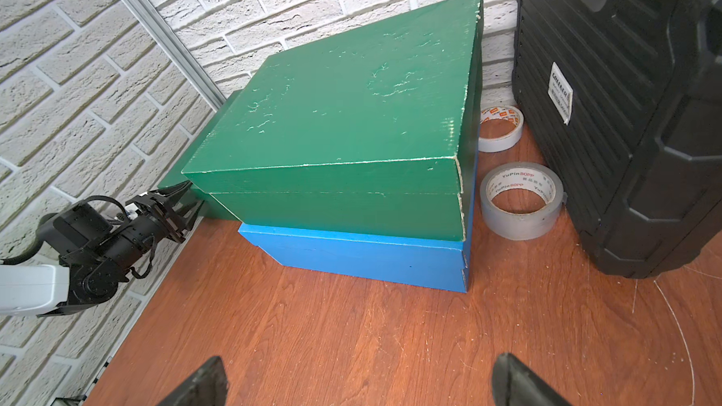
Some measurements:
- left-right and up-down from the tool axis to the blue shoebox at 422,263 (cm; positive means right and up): 7, -11
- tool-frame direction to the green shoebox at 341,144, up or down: up
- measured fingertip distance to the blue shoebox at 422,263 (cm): 25
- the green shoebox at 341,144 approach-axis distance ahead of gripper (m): 0.19
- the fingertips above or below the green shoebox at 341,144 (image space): below
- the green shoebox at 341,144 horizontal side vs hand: left
